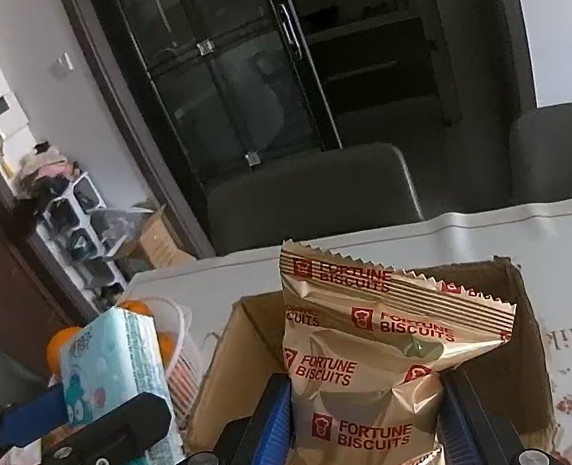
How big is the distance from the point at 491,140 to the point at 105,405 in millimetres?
1685

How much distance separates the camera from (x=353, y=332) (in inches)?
4.26

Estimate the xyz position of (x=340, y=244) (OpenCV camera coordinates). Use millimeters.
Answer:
(86, 19, 648)

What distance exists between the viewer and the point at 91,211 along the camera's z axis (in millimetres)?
1801

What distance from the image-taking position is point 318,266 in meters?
0.115

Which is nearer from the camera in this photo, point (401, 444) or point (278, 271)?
point (401, 444)

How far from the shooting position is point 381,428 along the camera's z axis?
0.097 metres

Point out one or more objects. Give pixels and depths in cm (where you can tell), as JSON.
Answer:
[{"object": "biscuit packet", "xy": [370, 384], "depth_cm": 10.0}, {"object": "cardboard box", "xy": [522, 350]}]

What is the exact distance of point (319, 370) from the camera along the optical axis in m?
0.108

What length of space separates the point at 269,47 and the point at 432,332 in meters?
1.511

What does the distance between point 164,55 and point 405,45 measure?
2021 mm

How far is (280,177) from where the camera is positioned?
69.8cm

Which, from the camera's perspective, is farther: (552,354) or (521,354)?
(552,354)

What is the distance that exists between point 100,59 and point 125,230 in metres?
0.744

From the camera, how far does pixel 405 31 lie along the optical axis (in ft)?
9.181

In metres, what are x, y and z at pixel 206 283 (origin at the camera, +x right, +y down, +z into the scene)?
(-0.139, 0.086, 0.713)

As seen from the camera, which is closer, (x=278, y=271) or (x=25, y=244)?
(x=278, y=271)

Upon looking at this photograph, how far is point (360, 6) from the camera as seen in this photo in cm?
307.5
